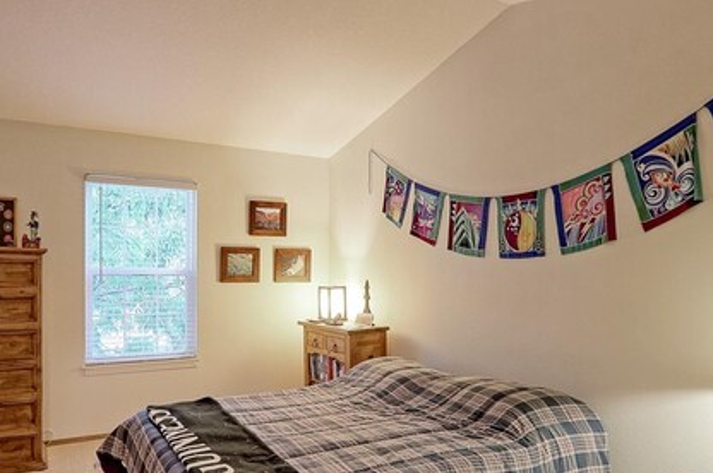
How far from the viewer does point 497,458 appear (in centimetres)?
206

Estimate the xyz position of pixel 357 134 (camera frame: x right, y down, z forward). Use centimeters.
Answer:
(0, -83, 447)

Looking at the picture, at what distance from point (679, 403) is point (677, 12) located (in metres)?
1.69

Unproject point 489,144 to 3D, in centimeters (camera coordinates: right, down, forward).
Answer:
(79, -54, 327)

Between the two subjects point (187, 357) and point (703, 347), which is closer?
point (703, 347)

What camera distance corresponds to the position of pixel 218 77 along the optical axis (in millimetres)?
3373

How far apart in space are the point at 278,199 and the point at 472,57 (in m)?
2.02

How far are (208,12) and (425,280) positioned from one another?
2.12m

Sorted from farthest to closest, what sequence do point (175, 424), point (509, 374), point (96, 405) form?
point (96, 405), point (509, 374), point (175, 424)

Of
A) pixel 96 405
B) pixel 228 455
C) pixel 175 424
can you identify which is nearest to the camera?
pixel 228 455

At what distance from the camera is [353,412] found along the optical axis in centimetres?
266

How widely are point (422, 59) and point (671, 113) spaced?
1.53m

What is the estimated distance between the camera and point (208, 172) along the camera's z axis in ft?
14.1

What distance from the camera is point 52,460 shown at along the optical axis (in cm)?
328

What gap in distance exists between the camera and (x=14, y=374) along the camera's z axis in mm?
3099

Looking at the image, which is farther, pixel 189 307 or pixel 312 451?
pixel 189 307

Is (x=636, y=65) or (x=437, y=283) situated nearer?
(x=636, y=65)

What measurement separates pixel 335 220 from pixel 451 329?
174 cm

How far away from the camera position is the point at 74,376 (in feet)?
12.1

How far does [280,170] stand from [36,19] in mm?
2282

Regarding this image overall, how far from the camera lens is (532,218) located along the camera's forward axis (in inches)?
118

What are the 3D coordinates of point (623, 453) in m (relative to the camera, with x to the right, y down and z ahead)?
(1.26, 1.04, 2.49)

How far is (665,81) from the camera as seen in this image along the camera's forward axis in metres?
2.46
